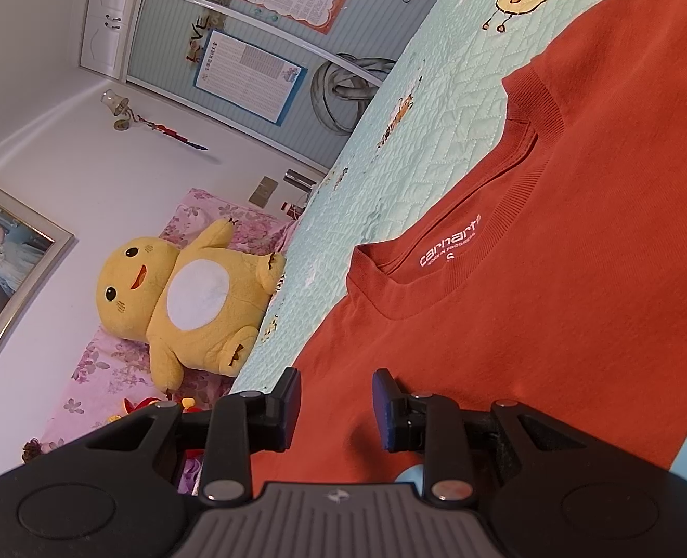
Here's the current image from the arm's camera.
What's the distance to the orange T-shirt at (572,310) from the camera position? A rough figure will do. Say it as you would aloud.
Answer:
four inches
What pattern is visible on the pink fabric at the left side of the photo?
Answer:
A floral pattern
Kindly provide the distance between the surface at (15,389) and the yellow plush toy at (182,304). A rough figure will do. Say it as you would aloud.
Answer:
thirty-two inches
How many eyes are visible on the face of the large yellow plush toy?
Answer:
Two eyes
What is the distance between the surface at (282,308) and the orange T-shirt at (572,310), measured point to point? A rough figure will do. Say it as you would aloud.
Answer:
twenty-six inches
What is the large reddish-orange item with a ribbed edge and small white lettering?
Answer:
It is a shirt with a ribbed crew neckline.
depth from camera for the surface at (15,389)
A rough figure will do. Say it as you would aloud.
Answer:
thirty-nine inches
